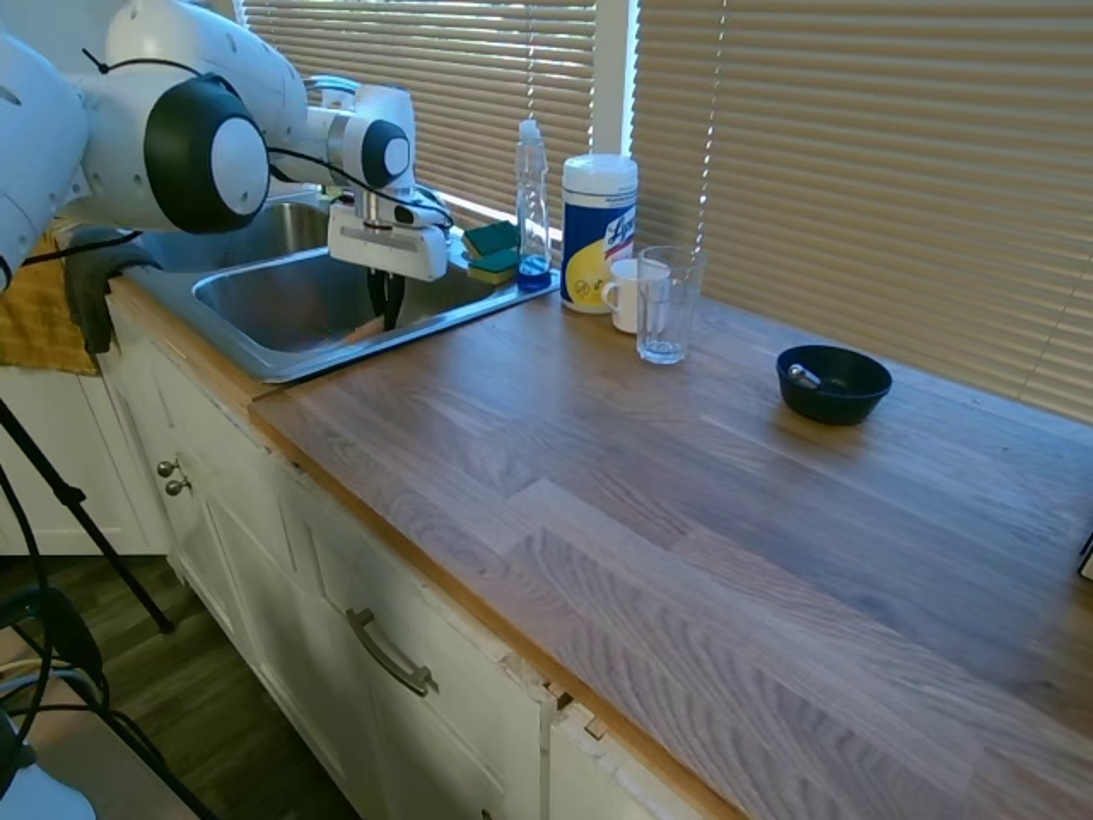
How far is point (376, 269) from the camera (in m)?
1.020
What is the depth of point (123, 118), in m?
0.451
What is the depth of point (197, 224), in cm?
48.2
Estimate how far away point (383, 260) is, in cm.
99.8
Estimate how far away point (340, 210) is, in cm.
100.3
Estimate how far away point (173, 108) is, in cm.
45.1
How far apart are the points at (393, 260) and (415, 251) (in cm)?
4.5
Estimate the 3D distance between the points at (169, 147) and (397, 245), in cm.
53.6
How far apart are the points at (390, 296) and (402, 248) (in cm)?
8.6
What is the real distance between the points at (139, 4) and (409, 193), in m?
0.457
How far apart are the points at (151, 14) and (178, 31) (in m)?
0.023
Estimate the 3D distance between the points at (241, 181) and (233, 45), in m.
0.145
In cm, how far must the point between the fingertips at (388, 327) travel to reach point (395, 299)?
5.2
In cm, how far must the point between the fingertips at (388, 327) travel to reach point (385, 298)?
5.3
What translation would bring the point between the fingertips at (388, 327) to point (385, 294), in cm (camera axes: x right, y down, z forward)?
0.3, -4.5, -3.7
